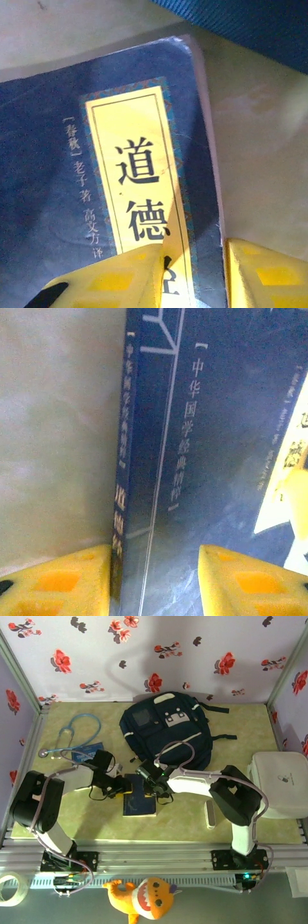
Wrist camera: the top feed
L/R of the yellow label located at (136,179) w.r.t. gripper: Left.
